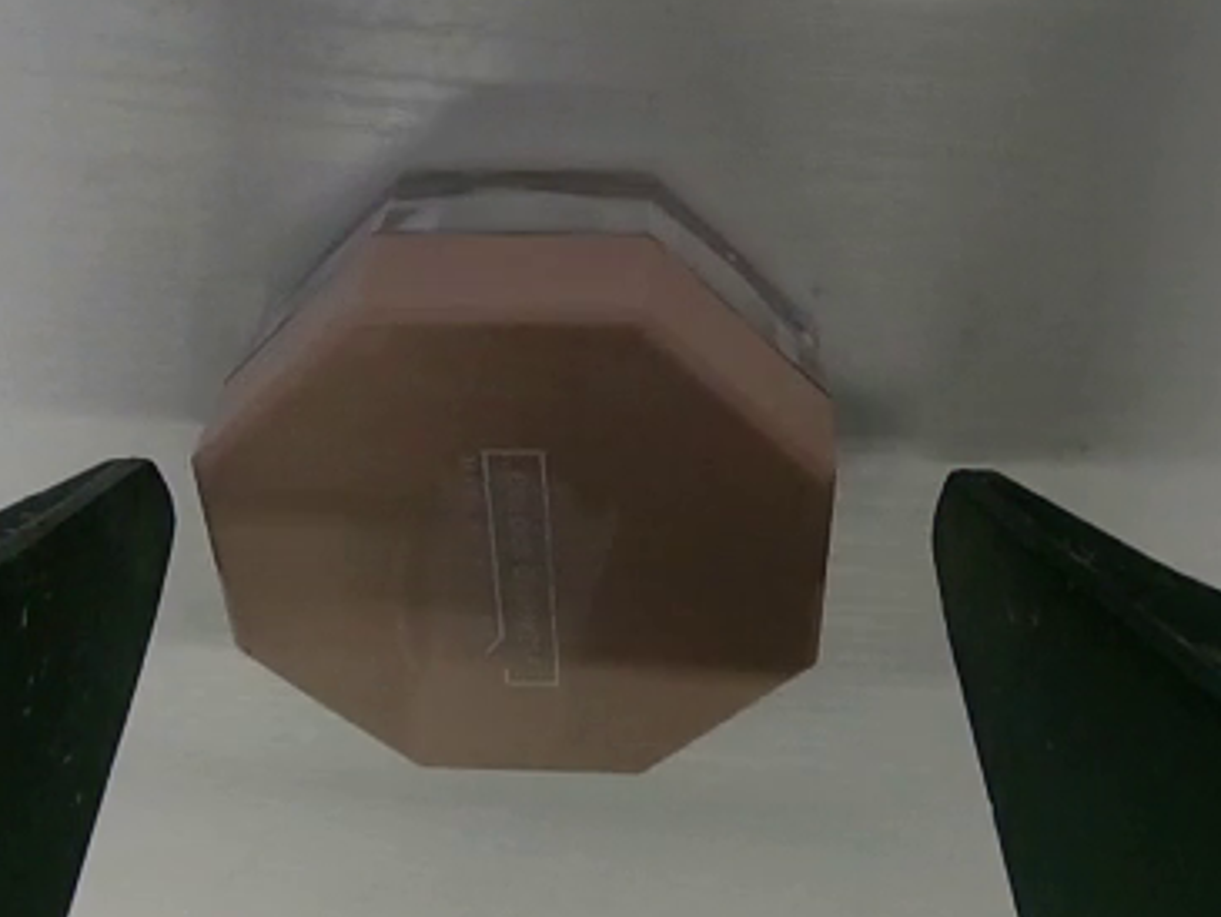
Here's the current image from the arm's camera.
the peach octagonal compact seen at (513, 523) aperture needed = 6.1 cm.
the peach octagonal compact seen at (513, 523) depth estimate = 12.8 cm.
